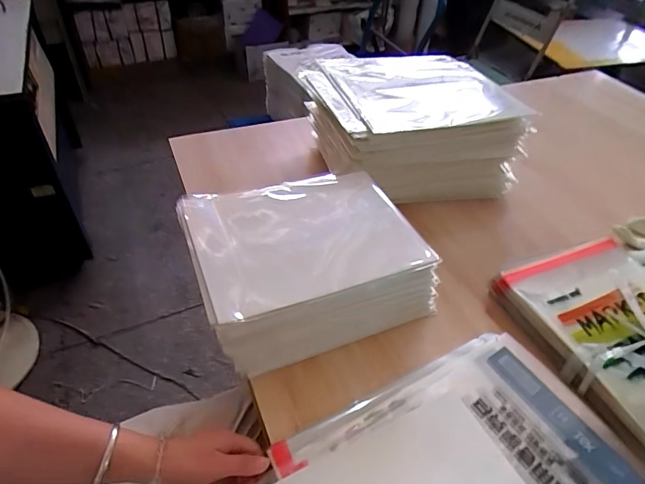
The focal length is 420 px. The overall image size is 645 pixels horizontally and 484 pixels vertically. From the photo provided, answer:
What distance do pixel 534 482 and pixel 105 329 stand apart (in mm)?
1400

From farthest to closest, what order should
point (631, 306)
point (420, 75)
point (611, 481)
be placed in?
point (420, 75)
point (631, 306)
point (611, 481)

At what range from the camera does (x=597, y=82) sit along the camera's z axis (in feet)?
3.469

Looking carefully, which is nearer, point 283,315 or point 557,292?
point 283,315

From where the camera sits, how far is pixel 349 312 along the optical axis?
1.662 ft

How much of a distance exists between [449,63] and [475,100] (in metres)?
0.203

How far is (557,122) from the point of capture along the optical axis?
1106 mm

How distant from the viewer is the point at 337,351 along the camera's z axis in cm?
54.5

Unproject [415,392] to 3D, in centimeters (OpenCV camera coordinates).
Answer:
(10.9, 17.7, 50.0)

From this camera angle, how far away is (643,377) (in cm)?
50.2

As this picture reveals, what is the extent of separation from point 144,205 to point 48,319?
0.726 m

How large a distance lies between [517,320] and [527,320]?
0.021 metres

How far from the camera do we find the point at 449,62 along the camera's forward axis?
34.53 inches

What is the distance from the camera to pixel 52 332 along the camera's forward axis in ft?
4.587

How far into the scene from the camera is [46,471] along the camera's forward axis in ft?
1.209

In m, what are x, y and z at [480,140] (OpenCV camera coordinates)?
(0.257, -0.166, 0.704)

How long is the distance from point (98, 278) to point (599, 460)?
1.540 m

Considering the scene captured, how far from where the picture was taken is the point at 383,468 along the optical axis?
444 millimetres

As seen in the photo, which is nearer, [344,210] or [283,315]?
[283,315]

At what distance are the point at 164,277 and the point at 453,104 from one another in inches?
49.03

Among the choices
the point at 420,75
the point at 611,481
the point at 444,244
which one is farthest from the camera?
the point at 420,75

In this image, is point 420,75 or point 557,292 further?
point 420,75

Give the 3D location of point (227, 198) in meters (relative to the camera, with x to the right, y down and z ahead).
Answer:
(-0.135, -0.062, 0.598)
